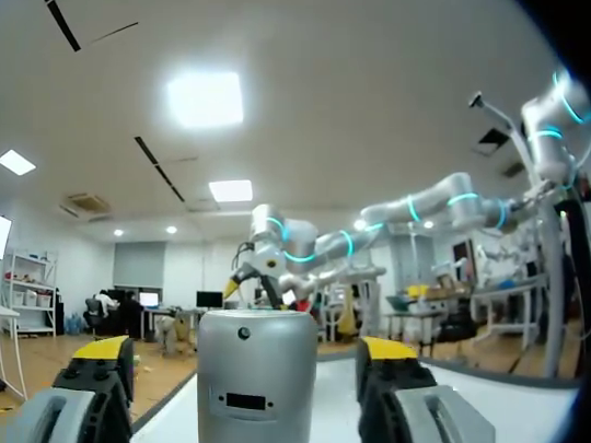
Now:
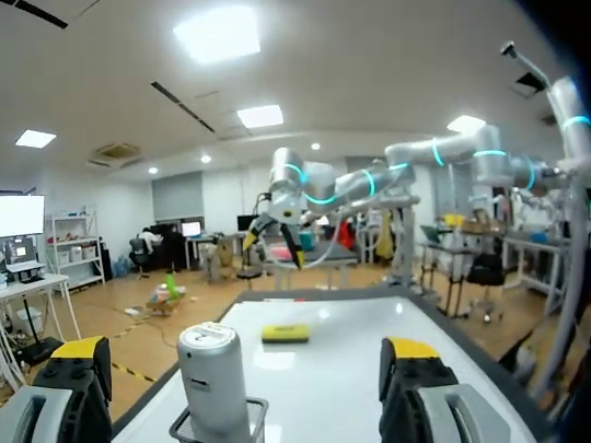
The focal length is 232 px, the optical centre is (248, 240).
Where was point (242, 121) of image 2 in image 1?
[212, 194]
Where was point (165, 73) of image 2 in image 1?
[150, 129]
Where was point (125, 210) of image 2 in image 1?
[85, 267]
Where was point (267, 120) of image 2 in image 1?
[236, 196]
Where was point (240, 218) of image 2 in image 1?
[199, 293]
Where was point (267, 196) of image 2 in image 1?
[249, 246]
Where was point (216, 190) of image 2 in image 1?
[177, 264]
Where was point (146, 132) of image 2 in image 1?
[118, 190]
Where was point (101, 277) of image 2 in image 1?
[52, 329]
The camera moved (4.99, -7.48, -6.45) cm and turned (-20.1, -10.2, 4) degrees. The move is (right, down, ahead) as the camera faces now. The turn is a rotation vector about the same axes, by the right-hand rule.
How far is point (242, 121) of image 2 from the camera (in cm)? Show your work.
Match in image 1: (212, 194)
Lens distortion: too large to triangulate
Depth by eye ~ 327.5 cm
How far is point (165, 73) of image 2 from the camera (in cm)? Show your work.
Match in image 1: (150, 129)
Lens distortion: too large to triangulate
Depth by eye ~ 180.5 cm
